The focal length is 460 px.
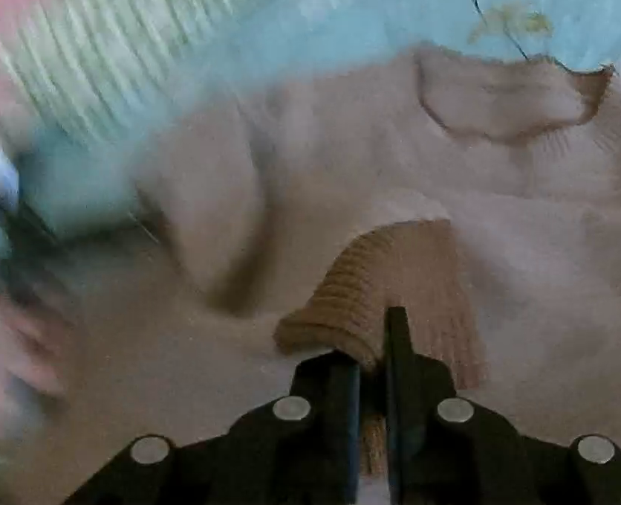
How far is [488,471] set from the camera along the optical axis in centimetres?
6.2

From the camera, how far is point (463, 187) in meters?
0.235

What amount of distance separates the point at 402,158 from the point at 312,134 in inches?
2.55

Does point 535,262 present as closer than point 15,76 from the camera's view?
Yes

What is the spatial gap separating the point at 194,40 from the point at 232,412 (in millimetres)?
503

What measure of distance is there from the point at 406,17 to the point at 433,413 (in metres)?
0.364

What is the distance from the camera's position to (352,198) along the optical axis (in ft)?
0.808

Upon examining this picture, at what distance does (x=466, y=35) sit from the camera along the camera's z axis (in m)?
0.307

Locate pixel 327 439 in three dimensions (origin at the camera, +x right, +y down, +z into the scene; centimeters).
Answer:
(0.2, 3.5, 8.1)

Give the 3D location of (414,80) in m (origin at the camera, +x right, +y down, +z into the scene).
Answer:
(0.068, -0.113, 0.281)

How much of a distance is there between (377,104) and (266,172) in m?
0.084

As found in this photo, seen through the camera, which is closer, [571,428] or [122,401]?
[571,428]

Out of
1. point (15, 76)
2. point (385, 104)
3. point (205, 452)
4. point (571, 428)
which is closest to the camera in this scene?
point (205, 452)

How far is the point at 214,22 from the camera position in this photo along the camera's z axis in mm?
549

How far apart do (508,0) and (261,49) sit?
10.51 inches

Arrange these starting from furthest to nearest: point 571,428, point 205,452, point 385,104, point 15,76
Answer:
point 15,76 → point 385,104 → point 571,428 → point 205,452

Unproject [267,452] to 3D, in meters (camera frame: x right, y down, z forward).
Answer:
(-0.008, 0.034, 0.073)

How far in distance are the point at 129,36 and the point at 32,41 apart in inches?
5.45

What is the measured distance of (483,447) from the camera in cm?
6.8

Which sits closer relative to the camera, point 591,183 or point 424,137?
point 591,183

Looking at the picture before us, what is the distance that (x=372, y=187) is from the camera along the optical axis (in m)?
0.250

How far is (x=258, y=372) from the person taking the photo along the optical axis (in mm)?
220

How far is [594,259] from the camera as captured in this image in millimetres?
181
